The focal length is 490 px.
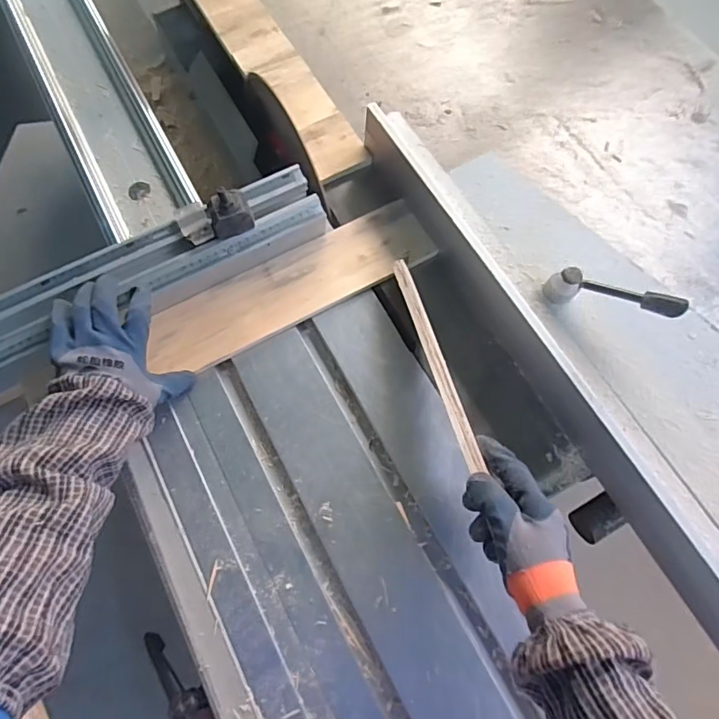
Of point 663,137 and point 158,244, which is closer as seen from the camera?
point 158,244

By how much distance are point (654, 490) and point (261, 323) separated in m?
0.43

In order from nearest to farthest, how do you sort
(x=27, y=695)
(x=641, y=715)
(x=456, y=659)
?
(x=27, y=695), (x=641, y=715), (x=456, y=659)

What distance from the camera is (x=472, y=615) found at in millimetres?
511

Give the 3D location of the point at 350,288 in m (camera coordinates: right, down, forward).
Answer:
(-0.012, -0.087, 0.593)

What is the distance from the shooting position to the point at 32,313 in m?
0.51

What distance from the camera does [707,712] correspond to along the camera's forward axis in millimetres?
1160

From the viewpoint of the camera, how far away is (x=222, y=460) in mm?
530

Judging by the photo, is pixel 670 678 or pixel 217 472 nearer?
pixel 217 472

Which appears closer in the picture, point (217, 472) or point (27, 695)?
point (27, 695)

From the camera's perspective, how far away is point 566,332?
54.8 cm

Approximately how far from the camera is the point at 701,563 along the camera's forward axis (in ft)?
1.52

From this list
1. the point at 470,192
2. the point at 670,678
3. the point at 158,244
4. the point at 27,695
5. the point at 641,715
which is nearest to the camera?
the point at 27,695

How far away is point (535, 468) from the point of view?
55.7 cm

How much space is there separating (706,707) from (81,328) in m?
1.49

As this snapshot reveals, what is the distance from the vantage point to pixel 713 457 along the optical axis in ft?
1.69

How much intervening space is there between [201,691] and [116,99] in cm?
88.5

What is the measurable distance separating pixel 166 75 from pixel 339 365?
0.75 m

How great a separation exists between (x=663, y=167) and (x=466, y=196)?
11.59 inches

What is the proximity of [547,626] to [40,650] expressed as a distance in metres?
0.35

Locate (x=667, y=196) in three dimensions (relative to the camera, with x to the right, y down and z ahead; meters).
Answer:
(0.408, -0.219, 0.672)

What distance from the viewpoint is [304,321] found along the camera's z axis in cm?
58.7

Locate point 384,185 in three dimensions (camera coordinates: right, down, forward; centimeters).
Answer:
(3.3, -24.4, 67.7)
